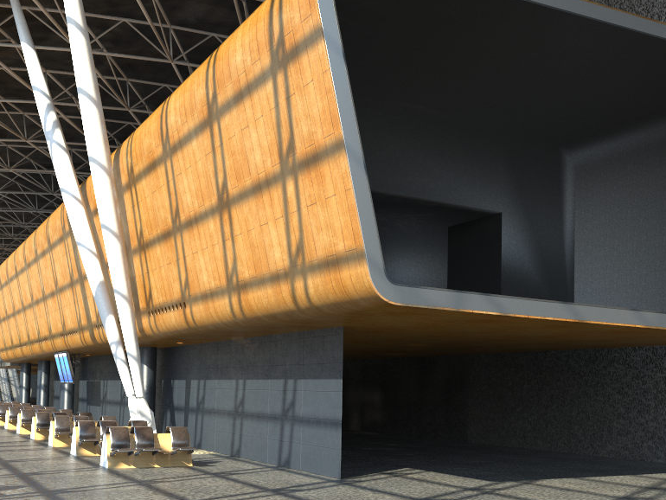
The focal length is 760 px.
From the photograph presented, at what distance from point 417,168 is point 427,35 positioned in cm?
511

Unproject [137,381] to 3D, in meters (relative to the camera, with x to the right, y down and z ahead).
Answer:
(-5.36, 3.57, 20.49)

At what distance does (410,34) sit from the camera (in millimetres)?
14748

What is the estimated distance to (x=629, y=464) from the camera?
65.0 ft

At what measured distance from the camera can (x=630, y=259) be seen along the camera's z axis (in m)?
20.5

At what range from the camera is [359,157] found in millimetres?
11457

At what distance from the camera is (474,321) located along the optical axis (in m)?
13.6

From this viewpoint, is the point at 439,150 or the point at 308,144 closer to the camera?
the point at 308,144

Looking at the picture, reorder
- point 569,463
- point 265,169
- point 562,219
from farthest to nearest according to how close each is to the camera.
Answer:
point 562,219, point 569,463, point 265,169

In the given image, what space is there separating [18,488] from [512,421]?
687 inches

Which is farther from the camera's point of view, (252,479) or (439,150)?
(439,150)

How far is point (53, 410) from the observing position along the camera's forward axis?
2918 centimetres

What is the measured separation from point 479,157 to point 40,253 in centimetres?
1830

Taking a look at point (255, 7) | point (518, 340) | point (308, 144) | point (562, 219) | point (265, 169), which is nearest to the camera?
point (308, 144)

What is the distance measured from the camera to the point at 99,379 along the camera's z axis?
31.3m

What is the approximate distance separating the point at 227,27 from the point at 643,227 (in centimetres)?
2195

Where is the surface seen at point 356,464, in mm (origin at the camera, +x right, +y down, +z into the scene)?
(578, 5076, 17651)

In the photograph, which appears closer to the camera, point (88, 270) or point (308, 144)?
point (308, 144)

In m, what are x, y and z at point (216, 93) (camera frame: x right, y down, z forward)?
(-2.17, -2.86, 14.58)

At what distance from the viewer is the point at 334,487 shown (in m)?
13.4

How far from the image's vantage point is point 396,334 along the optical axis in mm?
16870

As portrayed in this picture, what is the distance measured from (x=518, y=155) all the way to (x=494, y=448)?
30.7 feet

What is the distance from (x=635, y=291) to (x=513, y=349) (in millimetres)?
3507
